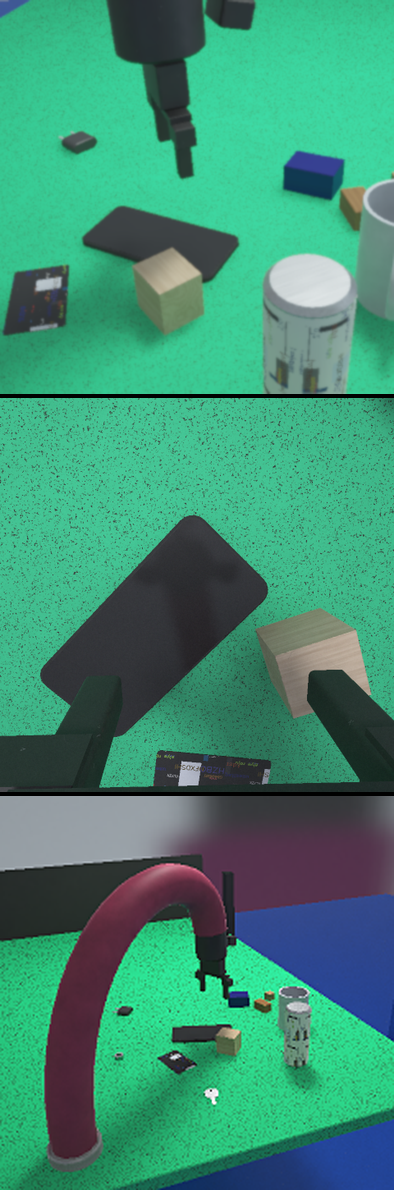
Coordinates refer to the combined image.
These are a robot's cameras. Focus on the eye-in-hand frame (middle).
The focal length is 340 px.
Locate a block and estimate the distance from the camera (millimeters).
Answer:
(308, 652), 187 millimeters

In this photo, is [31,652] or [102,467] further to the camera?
[31,652]

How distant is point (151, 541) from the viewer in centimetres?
21.3

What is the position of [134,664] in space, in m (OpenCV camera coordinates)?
(-0.042, 0.046, 0.222)

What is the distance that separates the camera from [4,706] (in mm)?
232

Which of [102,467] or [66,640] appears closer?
[102,467]

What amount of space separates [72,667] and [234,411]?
189mm

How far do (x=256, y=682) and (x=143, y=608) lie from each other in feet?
0.32

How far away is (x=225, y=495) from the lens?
21.0cm

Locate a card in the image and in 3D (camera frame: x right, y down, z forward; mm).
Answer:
[207, 770], at (8, 131, 253)

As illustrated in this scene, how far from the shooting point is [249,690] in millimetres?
241

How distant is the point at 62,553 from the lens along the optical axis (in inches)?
8.29

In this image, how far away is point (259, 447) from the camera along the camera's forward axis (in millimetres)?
205

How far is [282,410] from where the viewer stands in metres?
0.20

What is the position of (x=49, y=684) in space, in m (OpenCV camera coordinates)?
(-0.099, 0.061, 0.221)

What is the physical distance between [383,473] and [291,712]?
154mm

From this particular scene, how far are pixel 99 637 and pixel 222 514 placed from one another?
0.368ft

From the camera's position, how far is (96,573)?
0.21m

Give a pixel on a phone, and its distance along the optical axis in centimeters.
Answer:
(160, 620), 21.6 centimeters
